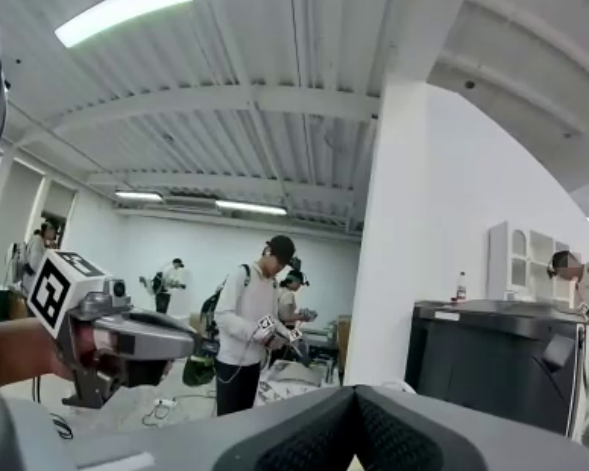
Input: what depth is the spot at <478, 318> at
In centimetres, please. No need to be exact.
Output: 50 cm.
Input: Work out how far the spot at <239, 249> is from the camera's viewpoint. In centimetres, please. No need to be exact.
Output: 453 cm.
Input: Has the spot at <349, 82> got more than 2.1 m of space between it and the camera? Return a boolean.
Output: False
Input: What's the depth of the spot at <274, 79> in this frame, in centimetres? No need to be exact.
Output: 177 cm.
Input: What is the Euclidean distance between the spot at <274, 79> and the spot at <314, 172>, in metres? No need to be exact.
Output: 1.40 m.
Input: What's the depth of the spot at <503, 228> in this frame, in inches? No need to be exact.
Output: 60 in.
